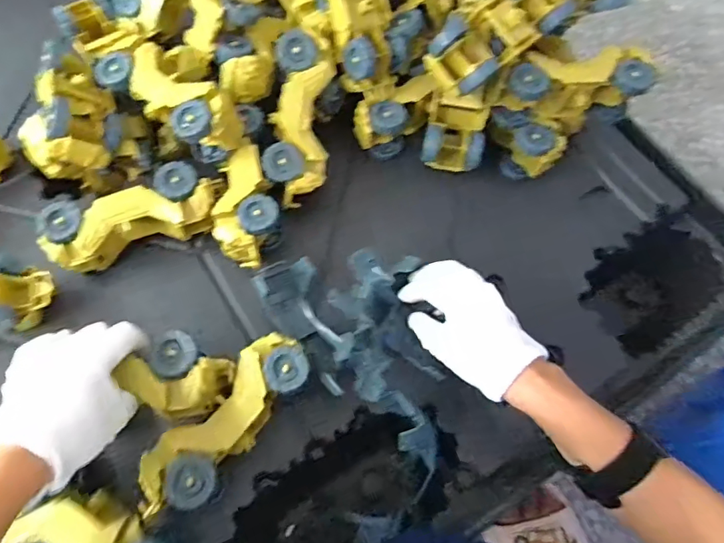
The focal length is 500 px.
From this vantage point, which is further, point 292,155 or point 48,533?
point 292,155

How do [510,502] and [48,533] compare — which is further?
[510,502]

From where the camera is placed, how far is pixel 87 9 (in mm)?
556

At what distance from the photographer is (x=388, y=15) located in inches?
20.22

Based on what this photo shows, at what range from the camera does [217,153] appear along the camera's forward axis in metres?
0.49

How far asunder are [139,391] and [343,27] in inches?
15.44

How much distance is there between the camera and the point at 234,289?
19.73 inches

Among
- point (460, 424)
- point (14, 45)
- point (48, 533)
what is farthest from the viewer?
point (14, 45)

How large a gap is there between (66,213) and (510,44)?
447 mm

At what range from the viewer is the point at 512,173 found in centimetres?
57.9

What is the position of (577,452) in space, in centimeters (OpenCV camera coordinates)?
(15.7, 13.2, 37.9)

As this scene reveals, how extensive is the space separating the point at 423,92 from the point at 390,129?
2.03 inches

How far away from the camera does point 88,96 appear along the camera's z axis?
477 mm

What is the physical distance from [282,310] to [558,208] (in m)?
0.34

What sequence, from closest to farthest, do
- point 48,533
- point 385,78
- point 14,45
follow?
point 48,533 < point 385,78 < point 14,45

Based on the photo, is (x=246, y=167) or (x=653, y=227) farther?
(x=653, y=227)

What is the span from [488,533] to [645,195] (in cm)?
40.2

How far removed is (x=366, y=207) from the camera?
550mm

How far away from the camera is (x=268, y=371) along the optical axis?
42.0 cm

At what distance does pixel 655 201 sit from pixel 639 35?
49.1 cm

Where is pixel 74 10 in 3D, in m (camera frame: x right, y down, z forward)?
(-0.333, -0.303, 0.552)

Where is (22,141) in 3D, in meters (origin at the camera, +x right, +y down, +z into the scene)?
(-0.357, -0.136, 0.502)

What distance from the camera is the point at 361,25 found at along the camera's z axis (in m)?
0.51
